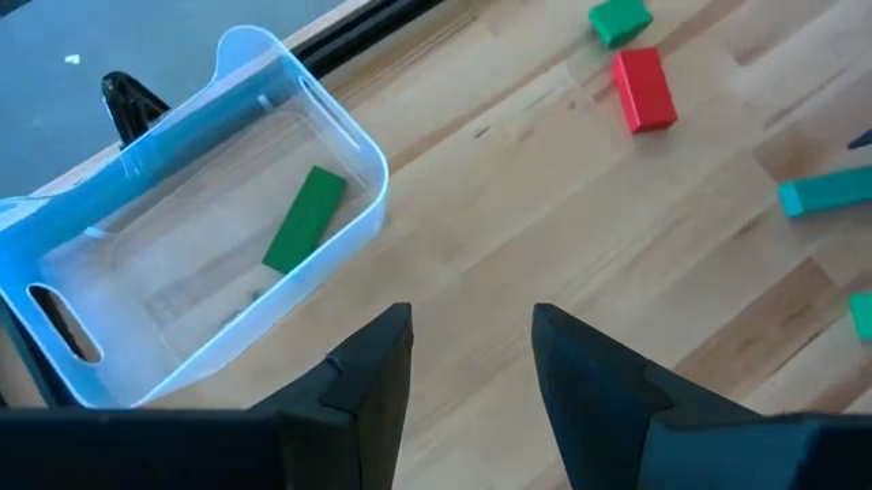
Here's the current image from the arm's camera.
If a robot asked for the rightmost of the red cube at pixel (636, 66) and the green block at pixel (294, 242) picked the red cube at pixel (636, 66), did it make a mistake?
no

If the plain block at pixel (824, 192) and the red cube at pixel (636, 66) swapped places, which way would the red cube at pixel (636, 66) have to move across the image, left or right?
right

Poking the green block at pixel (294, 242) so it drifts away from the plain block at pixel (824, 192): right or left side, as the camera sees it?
right

